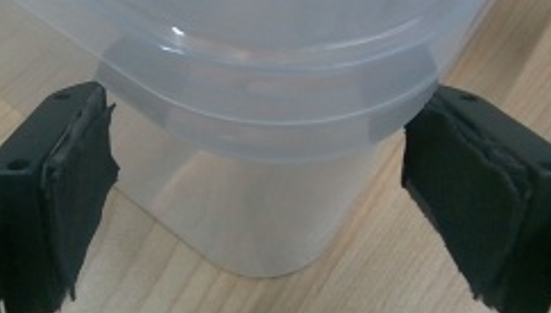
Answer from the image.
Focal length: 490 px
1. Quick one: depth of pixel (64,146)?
8 cm
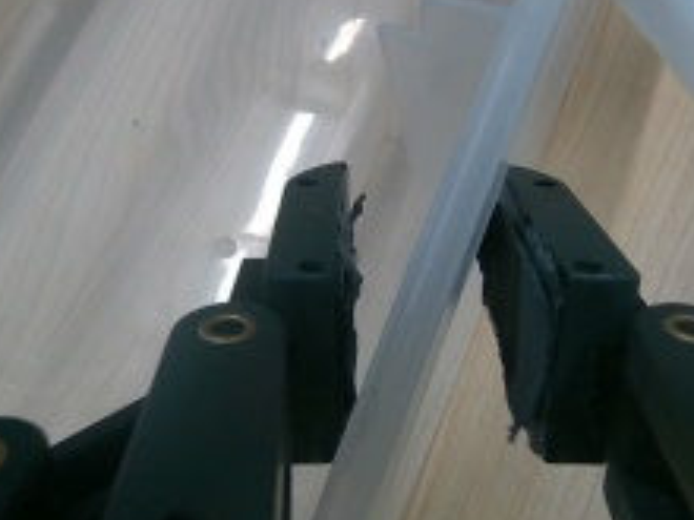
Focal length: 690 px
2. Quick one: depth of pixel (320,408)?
8 cm
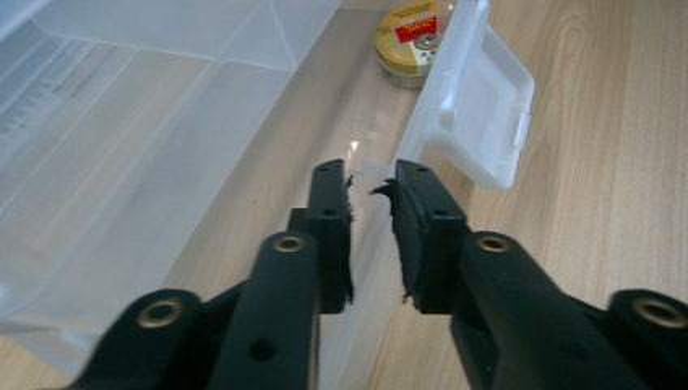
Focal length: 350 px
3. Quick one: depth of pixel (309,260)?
7 cm
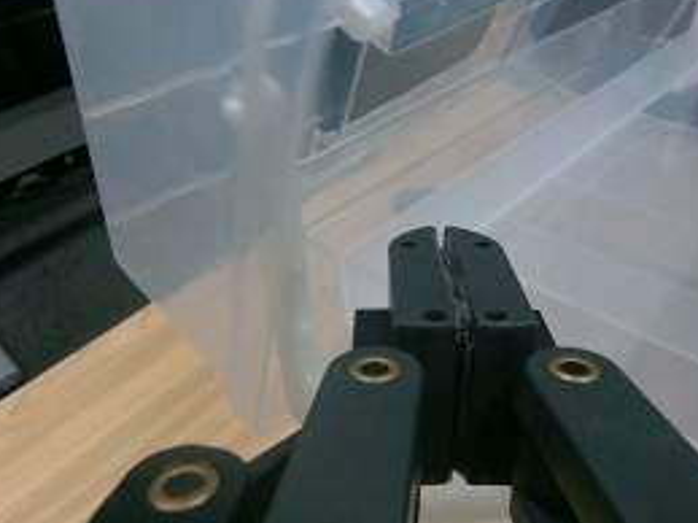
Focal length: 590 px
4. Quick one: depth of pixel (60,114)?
155 cm
